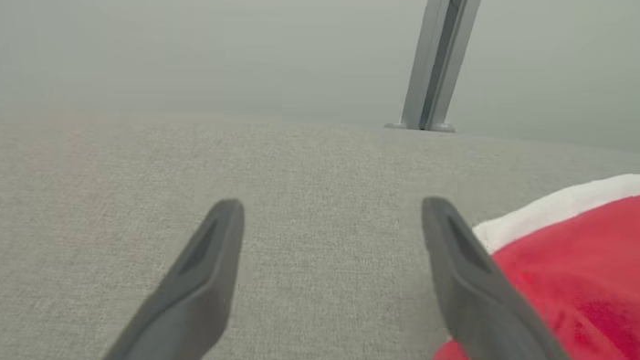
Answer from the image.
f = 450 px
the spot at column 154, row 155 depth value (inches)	12.9
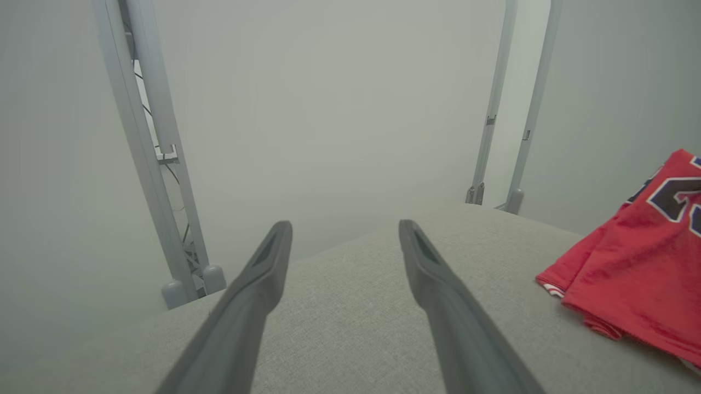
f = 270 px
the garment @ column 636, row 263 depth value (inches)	9.9
